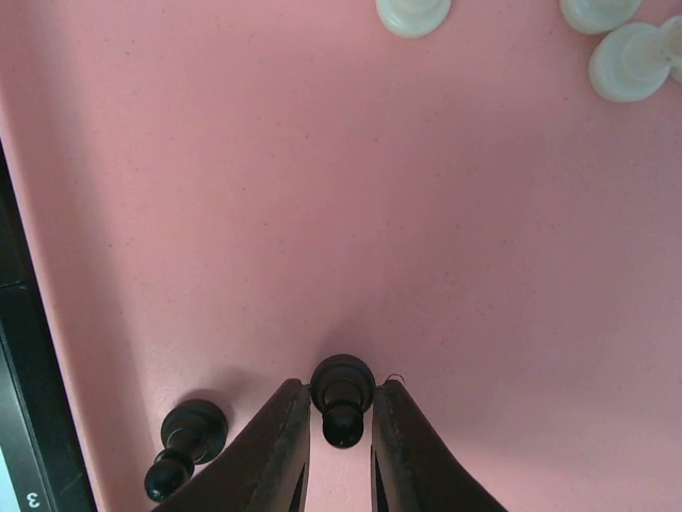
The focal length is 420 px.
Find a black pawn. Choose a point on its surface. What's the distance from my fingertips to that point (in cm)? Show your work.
Where the fingertips would meet: pixel (346, 403), depth ~ 9.5 cm
Black pawn: pixel (195, 427), depth ~ 9.7 cm
Forward = object depth - fingertip depth = 9.7 - 9.5 = 0.2 cm
Right of the fingertips ~ -3.5 cm
Down from the fingertips ~ 0.6 cm
Distance = sqrt(forward**2 + right**2 + down**2) = sqrt(0.2**2 + (-3.5)**2 + 0.6**2) = 3.6 cm
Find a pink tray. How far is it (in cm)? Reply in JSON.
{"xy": [266, 187], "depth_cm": 9.6}
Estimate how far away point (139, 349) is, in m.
0.10
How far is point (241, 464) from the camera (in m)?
0.06
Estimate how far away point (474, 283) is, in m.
0.10
